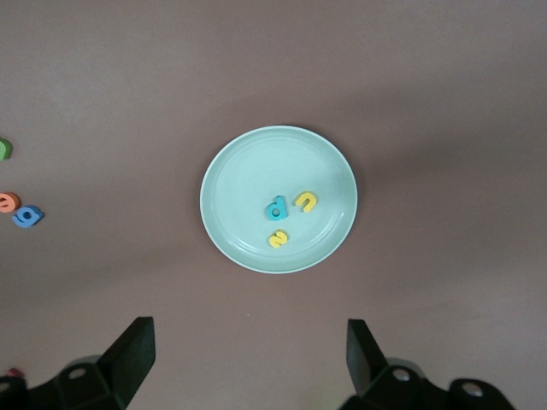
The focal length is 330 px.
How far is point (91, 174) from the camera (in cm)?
42.1
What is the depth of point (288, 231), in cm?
45.3
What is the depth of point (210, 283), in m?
0.485
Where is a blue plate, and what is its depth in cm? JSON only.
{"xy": [270, 162], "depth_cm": 41.8}
